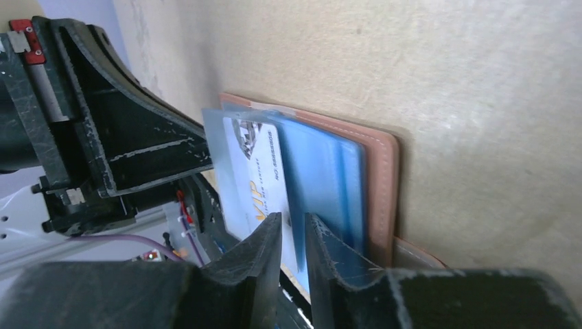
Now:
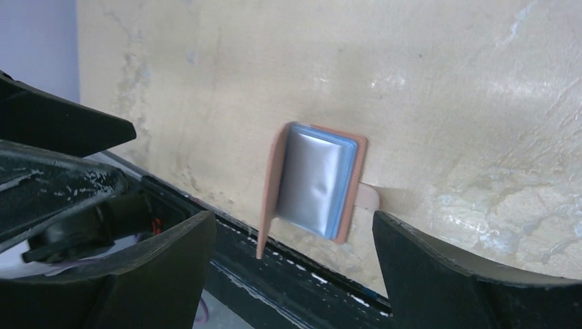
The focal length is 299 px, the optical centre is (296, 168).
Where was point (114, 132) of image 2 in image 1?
moved
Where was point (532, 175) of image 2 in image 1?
out of view
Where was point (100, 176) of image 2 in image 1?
moved
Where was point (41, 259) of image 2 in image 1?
[61, 230]
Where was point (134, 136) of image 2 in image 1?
moved
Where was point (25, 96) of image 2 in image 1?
moved
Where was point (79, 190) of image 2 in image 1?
moved
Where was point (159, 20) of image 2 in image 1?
out of view
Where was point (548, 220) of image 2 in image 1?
out of view
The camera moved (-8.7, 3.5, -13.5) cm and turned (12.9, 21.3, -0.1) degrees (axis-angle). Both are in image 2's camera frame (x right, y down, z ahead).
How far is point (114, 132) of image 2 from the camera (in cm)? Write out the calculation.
In image 1: it moved, so can't triangulate
Depth: about 21.9 cm
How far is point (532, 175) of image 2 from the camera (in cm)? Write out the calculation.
In image 1: out of view, so can't triangulate
Depth: about 19.5 cm
